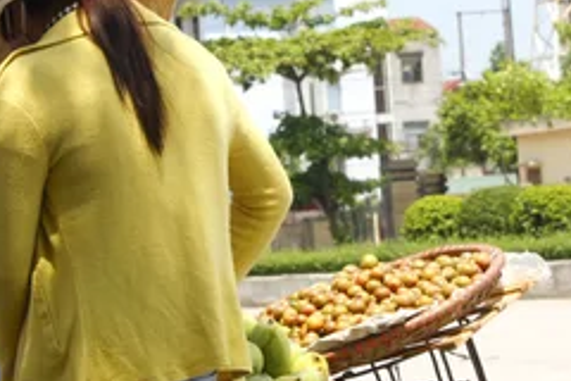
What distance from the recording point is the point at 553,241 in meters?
25.7

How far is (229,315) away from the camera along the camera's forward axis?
3562mm

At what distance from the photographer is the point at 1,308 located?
352cm

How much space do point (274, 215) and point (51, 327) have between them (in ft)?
1.95

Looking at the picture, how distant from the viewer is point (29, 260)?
11.5 ft

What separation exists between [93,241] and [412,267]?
2195 mm

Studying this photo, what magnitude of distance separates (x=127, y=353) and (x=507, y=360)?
1242cm

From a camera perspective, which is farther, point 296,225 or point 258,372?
point 296,225

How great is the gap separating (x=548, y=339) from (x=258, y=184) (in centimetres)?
1402

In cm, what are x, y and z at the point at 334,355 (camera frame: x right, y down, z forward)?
(11, 39, 502)

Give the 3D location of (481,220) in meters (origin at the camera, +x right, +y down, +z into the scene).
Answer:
(2.78, 0.42, 30.48)

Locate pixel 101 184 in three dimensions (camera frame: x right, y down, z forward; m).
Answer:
(-0.30, -0.01, 3.45)

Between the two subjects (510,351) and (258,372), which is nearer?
(258,372)

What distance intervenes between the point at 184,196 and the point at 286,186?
429 mm

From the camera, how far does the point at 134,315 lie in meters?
3.45

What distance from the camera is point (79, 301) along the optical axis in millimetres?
3459

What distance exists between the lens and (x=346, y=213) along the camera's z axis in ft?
147

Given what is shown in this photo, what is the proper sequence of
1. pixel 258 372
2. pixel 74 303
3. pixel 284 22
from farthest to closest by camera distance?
1. pixel 284 22
2. pixel 258 372
3. pixel 74 303

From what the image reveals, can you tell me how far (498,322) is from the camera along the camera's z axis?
2146 cm

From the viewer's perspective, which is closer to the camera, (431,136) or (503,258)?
(503,258)

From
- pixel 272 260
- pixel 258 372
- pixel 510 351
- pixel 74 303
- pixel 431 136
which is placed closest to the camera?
pixel 74 303

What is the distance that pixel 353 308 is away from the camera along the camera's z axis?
5.37m

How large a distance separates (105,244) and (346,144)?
3860 centimetres
